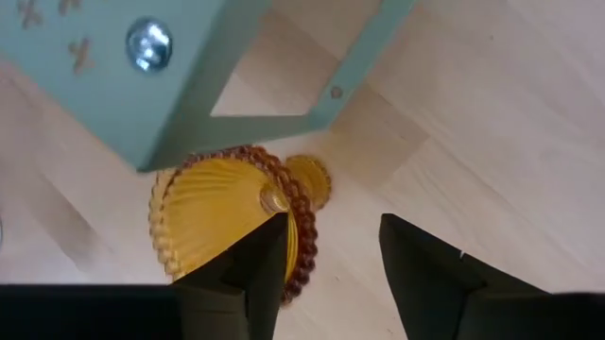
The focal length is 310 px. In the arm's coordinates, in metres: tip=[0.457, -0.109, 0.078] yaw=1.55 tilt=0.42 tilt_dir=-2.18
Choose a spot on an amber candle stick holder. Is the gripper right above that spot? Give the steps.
Amber candle stick holder: at (217, 196)
Going straight down, the gripper lands at: (369, 190)
Offset right in the picture ~ -0.048 m
Offset up in the picture ~ 0.008 m
Picture right, in the arm's axes = (cos(yaw), sin(yaw)) = (cos(1.55), sin(1.55)) = (0.021, 1.000)
Picture up, in the arm's axes = (-sin(yaw), cos(yaw)) = (-1.000, 0.021)
Move = offset right * picture right + offset up * picture up = -0.048 * (0.021, 1.000) + 0.008 * (-1.000, 0.021) = (-0.009, -0.048) m
Target = tip + move = (0.457, -0.109) + (-0.009, -0.048) = (0.448, -0.157) m
Distance to move = sqrt((-0.009)**2 + (-0.048)**2) = 0.049 m
Lined up (within 0.02 m)? 0.049 >= 0.02, so no
